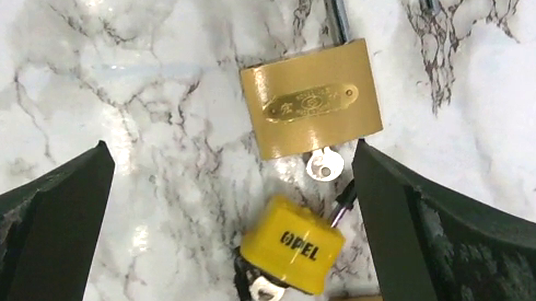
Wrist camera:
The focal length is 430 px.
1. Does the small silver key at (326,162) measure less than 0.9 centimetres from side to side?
nope
